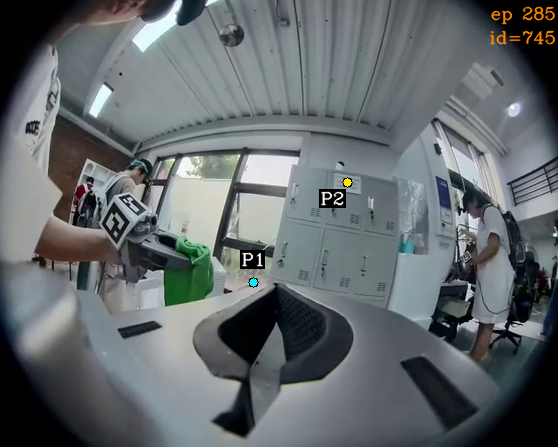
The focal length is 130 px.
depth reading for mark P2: 93.7 cm.
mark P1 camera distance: 162.9 cm.
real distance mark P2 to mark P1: 157.2 cm.
